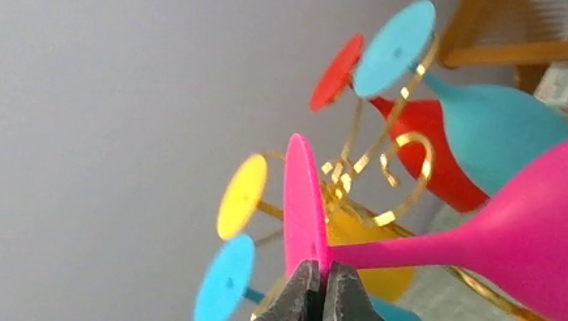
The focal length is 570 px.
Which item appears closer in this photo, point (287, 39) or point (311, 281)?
point (311, 281)

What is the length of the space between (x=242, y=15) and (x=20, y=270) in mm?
399

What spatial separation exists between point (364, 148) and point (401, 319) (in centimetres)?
36.4

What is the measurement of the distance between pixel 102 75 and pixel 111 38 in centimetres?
4.2

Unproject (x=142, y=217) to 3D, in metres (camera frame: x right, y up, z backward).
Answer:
(-0.170, -0.071, -0.717)

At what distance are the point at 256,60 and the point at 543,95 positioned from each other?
1.144ft

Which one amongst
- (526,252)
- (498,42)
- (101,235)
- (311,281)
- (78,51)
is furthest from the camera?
(101,235)

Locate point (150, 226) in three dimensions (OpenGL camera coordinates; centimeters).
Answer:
(-16.3, -8.3, -72.2)

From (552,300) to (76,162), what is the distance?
61.5 centimetres

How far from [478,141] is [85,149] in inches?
18.55

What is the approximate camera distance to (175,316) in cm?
75.5

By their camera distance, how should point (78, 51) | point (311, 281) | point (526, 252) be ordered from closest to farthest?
point (311, 281)
point (526, 252)
point (78, 51)

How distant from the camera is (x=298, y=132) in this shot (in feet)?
2.429

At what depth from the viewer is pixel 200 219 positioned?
0.735 metres

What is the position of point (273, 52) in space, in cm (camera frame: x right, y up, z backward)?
(-1.0, 13.0, -71.1)

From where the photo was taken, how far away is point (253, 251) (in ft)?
1.274

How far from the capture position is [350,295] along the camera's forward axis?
0.114m

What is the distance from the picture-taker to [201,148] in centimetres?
71.5

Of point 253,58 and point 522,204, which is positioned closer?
point 522,204

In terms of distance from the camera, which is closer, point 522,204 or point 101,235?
point 522,204

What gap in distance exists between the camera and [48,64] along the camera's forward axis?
2.156ft

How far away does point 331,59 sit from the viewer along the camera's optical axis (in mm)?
730

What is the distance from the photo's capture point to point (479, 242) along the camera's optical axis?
0.551 feet
